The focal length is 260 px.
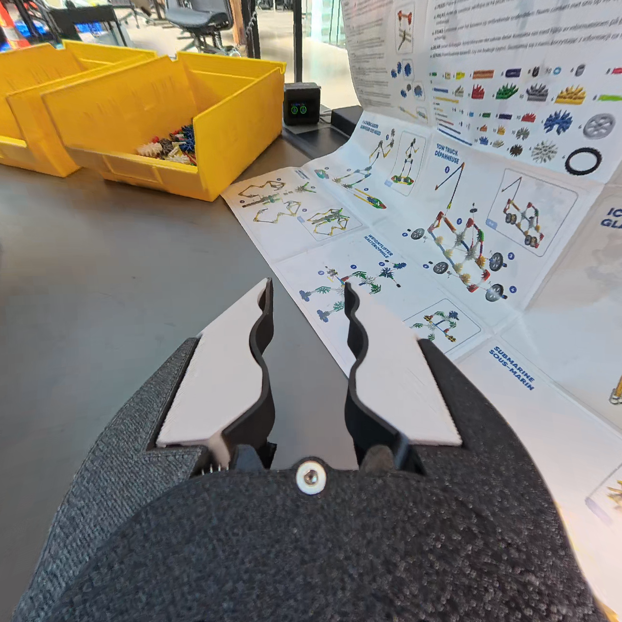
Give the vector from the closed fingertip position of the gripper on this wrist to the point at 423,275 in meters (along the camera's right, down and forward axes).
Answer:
(0.124, -0.024, 0.135)

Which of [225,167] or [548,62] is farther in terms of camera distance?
[225,167]

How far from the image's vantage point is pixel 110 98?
381 millimetres

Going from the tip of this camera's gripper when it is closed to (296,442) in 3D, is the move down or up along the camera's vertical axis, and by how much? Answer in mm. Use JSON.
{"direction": "down", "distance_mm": 109}

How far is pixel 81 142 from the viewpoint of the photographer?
35.9 cm

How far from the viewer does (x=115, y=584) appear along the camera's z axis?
39 millimetres

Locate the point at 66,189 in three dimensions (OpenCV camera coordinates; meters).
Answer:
(-0.355, -0.176, 0.379)

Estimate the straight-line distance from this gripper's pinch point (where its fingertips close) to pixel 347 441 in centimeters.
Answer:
11.7

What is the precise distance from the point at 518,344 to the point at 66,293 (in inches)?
17.21

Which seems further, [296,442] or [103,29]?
[103,29]

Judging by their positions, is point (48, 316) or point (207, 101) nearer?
point (48, 316)

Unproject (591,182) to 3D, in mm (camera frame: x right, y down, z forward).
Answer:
(182, -83, 169)

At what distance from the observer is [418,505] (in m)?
0.048

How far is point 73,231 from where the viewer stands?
32.2cm

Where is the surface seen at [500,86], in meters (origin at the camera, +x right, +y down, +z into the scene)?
(0.145, -0.172, 0.200)

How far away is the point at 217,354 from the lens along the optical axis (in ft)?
0.283

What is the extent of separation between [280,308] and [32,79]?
0.657 metres

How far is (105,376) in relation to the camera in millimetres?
213

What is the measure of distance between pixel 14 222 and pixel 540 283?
58.6 centimetres

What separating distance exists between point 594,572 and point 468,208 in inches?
11.17

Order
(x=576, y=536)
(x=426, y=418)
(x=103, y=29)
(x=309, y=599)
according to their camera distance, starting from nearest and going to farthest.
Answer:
1. (x=309, y=599)
2. (x=426, y=418)
3. (x=576, y=536)
4. (x=103, y=29)

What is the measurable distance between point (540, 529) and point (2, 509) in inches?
10.64

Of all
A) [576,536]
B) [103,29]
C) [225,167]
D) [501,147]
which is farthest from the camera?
[103,29]

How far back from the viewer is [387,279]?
0.286 meters

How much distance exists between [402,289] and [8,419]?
0.346 metres

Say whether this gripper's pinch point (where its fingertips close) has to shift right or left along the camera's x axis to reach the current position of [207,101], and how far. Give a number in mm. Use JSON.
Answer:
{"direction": "left", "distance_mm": 205}

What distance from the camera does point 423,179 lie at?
321 millimetres
